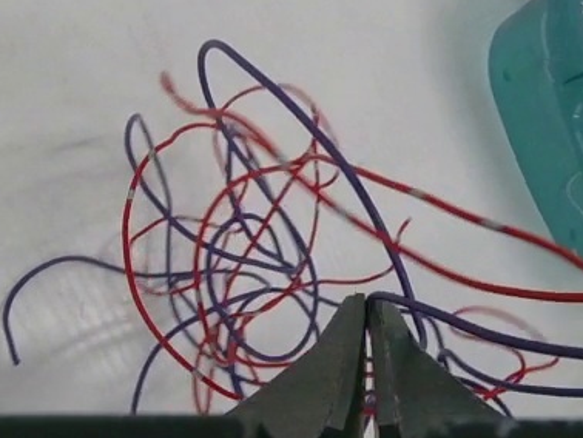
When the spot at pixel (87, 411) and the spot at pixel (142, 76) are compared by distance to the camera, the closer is the spot at pixel (87, 411).
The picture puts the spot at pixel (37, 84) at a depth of 9.4 inches.
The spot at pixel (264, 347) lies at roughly 10.5 inches from the camera.
